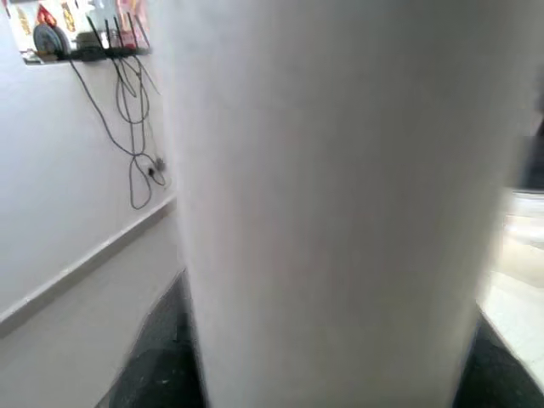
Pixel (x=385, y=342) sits 5.9 centimetres from the camera.
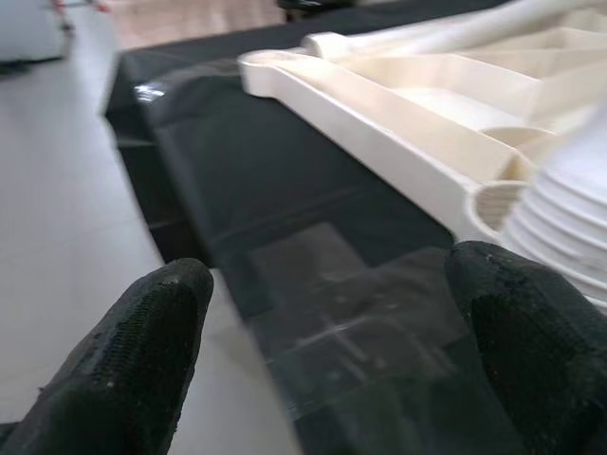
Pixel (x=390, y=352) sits 16.5 centimetres from the camera.
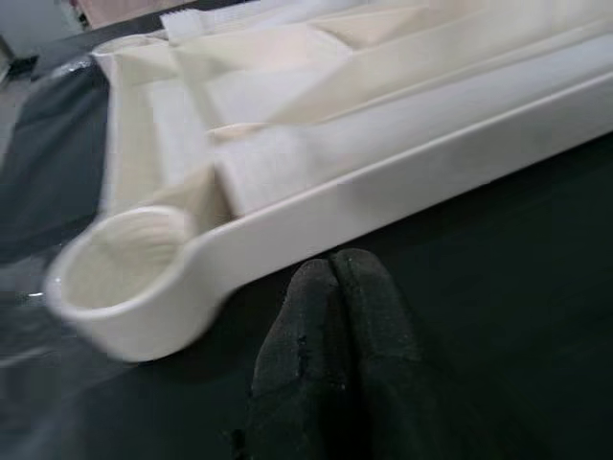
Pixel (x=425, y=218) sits 14.1 centimetres from the camera.
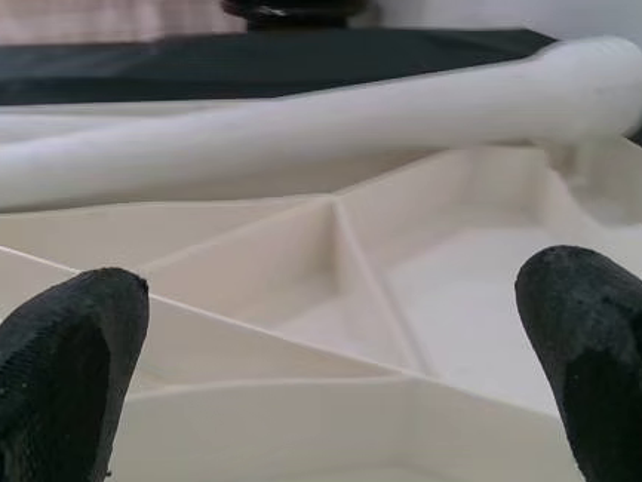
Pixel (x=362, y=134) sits 27.9 centimetres from the camera.
